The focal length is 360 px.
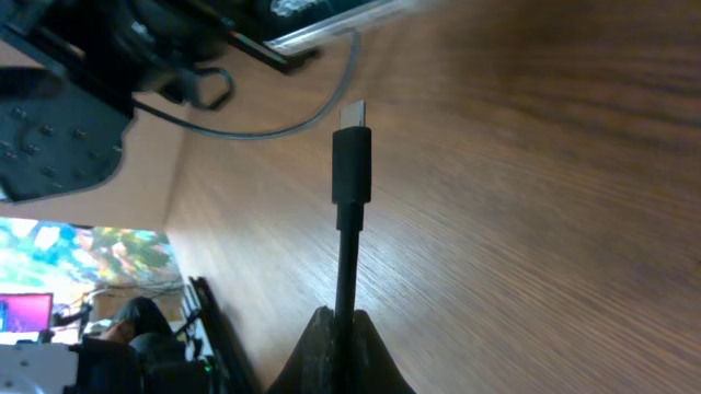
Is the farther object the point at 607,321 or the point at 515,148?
the point at 515,148

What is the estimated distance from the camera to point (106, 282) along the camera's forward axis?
182.8cm

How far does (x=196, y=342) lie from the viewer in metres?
0.440

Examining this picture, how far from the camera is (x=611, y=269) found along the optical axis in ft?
0.477

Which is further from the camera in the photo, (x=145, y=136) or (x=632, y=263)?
(x=145, y=136)

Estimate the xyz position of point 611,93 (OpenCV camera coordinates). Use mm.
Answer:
(116, -45, 154)

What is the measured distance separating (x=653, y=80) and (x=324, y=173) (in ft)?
0.760

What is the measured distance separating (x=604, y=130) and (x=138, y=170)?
0.831 m

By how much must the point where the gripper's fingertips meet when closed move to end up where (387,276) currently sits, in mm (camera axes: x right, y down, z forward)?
(28, 20, 149)

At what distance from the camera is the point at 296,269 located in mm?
338

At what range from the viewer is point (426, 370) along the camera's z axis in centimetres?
20.9

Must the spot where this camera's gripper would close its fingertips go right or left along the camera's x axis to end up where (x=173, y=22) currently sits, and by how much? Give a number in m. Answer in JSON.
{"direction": "left", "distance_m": 0.078}

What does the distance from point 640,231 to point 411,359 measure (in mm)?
140

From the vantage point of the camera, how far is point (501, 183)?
0.620 ft

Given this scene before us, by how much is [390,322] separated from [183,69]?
0.644ft

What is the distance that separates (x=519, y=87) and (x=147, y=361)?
0.432 m

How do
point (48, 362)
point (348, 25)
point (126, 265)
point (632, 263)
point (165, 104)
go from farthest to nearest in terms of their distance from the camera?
point (126, 265) > point (165, 104) > point (48, 362) > point (632, 263) > point (348, 25)

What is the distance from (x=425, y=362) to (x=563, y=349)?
3.15 inches

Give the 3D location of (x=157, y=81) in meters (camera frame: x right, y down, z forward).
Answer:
(-0.111, -0.067, 0.206)

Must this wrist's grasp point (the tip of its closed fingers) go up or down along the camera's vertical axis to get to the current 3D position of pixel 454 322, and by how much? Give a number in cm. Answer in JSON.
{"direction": "down", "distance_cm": 3.6}

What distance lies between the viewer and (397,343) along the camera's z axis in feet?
0.750

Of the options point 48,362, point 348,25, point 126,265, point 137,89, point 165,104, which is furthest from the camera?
point 126,265

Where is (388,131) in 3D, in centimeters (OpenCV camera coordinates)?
(3.0, -4.7, 26.4)

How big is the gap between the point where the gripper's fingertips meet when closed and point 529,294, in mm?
116

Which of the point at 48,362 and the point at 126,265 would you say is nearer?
the point at 48,362

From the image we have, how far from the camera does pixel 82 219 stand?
0.727 m

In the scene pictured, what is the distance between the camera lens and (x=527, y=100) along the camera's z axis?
0.184m
